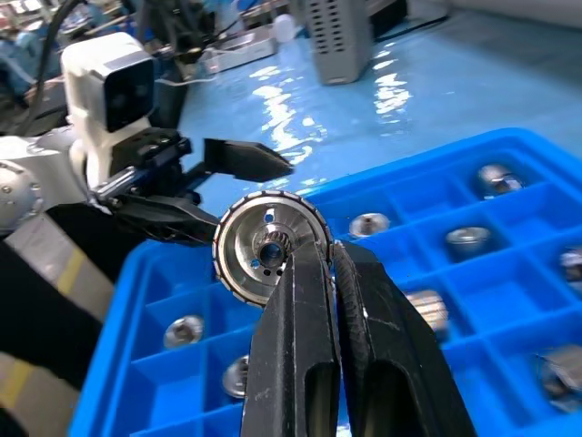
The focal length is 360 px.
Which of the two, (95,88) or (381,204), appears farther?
(381,204)

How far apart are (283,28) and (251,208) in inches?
34.53

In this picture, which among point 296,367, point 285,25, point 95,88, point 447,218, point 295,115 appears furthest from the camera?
point 285,25

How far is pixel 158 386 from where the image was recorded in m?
0.233

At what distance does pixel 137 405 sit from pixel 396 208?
223 millimetres

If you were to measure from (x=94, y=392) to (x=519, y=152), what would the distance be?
0.329m

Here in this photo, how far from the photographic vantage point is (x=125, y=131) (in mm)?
210

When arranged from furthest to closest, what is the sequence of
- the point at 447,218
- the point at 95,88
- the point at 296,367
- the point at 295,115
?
the point at 295,115
the point at 447,218
the point at 95,88
the point at 296,367

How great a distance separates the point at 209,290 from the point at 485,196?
21.5cm

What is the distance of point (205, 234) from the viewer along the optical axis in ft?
0.615

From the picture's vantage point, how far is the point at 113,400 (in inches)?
8.14

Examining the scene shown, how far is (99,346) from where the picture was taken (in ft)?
0.760

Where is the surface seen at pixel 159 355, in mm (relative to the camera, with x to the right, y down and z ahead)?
(-79, 86, 225)

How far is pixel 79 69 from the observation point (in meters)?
0.181

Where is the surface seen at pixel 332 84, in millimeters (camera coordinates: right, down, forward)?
(80, -225, 597)

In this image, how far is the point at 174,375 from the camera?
230 mm

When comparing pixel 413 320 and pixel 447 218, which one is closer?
pixel 413 320

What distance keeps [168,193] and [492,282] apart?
0.693 ft

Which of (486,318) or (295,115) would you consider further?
(295,115)

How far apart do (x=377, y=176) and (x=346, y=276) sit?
207mm

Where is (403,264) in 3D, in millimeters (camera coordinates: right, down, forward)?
(84, 32, 254)

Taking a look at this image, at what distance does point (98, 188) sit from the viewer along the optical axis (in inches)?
8.12

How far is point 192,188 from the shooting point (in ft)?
0.792
